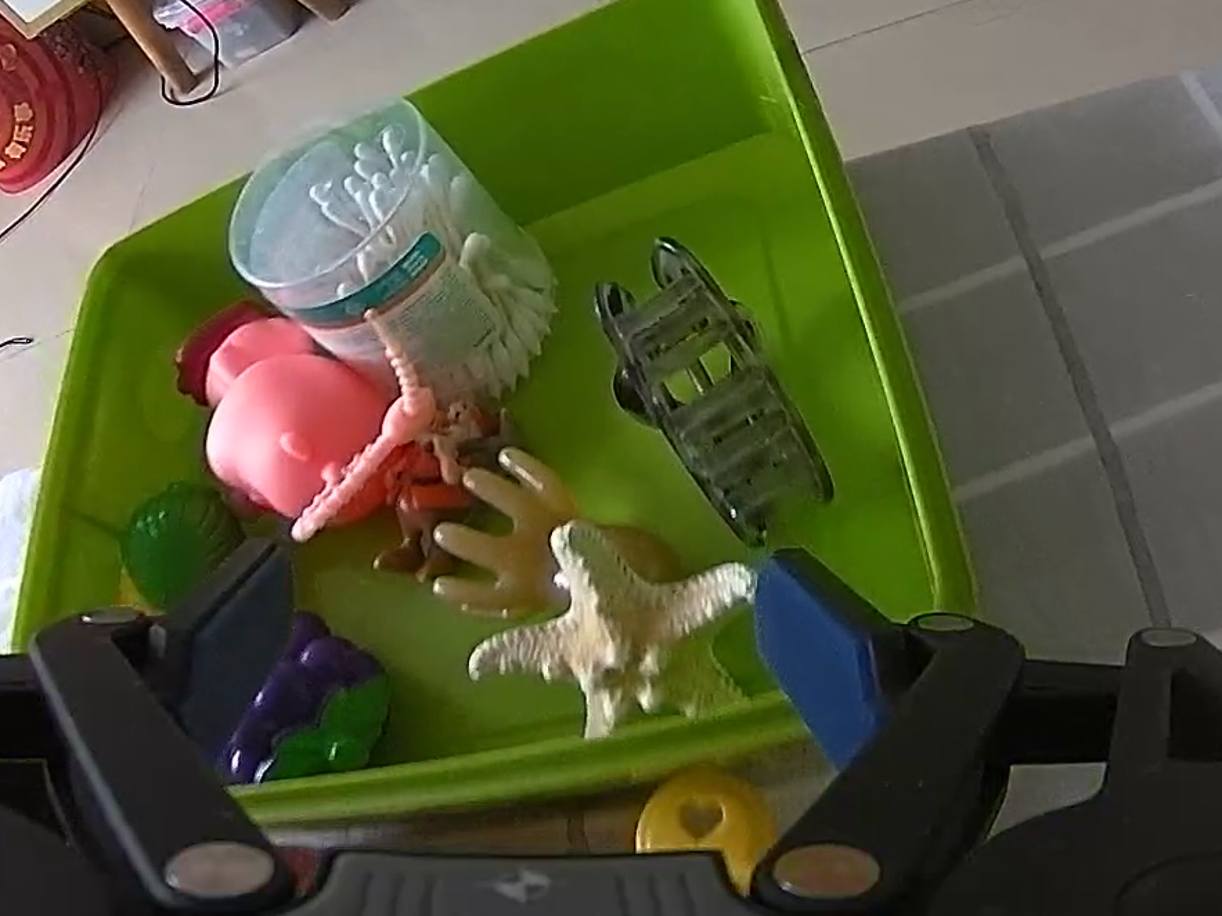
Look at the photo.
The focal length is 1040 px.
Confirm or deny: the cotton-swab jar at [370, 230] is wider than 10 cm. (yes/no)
no
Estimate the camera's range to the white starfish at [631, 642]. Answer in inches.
Around 8.3 in.
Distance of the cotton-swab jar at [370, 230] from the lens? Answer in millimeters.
Close to 261 mm.
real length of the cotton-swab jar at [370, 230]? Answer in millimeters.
I'd say 94 mm.
